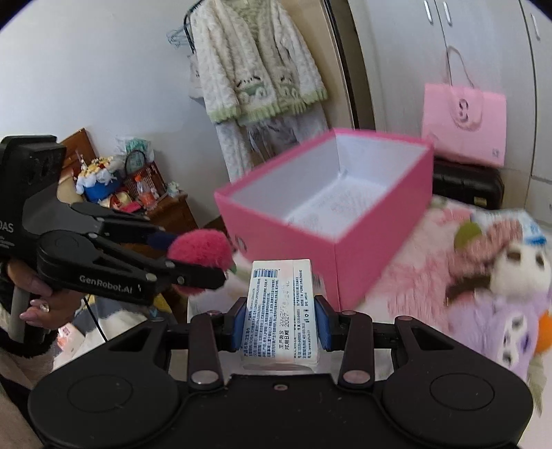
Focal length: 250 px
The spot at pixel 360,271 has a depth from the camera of 0.253 metres.
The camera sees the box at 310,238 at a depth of 0.227 metres.
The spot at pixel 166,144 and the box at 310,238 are 1.420 metres apart.
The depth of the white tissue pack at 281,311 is 0.130 metres.
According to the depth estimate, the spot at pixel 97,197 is 1.000 metres from the camera.
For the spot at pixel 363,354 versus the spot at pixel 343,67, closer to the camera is the spot at pixel 363,354.
